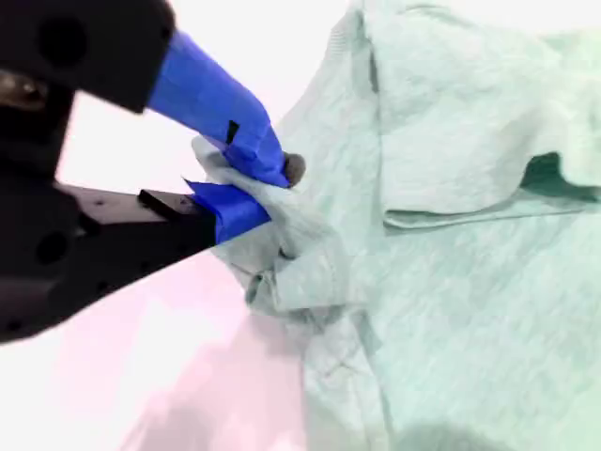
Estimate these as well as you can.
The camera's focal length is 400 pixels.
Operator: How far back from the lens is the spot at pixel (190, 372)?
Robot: 7.5 inches
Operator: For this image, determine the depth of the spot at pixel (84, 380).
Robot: 9.2 inches
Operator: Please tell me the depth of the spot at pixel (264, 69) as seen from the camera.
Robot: 8.6 inches
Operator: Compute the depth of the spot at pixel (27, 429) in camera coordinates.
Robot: 9.8 inches
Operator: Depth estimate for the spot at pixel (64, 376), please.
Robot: 9.6 inches
